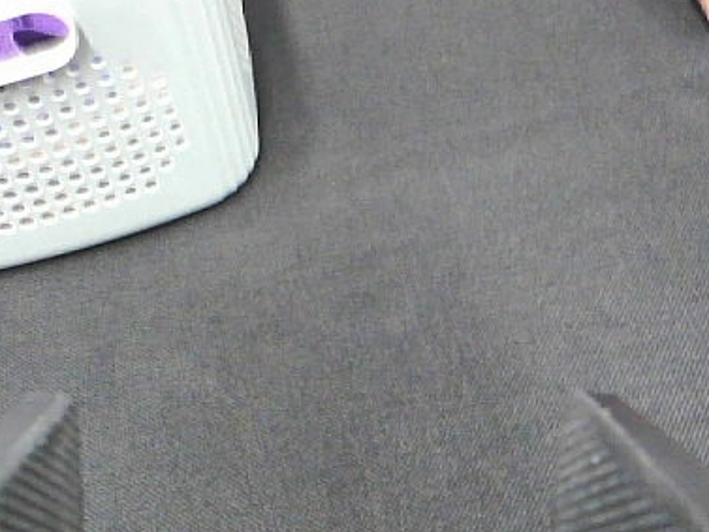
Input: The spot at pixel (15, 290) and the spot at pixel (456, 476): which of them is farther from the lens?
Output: the spot at pixel (15, 290)
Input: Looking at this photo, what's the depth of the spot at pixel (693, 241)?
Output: ~17.2 inches
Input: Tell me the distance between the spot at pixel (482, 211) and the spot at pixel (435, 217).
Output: ~0.9 inches
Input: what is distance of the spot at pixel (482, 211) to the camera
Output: ~18.1 inches
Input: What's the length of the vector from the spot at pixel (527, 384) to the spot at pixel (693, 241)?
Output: ~4.3 inches
